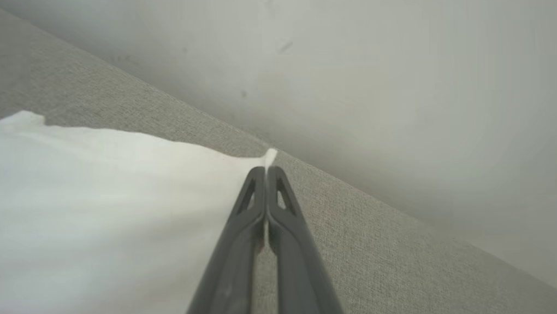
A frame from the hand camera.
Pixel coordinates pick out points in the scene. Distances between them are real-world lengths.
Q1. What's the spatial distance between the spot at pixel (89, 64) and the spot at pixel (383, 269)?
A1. 270 mm

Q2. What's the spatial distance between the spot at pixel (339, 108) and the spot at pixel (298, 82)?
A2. 58 mm

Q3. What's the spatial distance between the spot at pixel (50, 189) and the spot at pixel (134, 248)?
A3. 57 mm

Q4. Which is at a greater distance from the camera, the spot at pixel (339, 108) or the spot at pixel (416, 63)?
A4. The spot at pixel (339, 108)

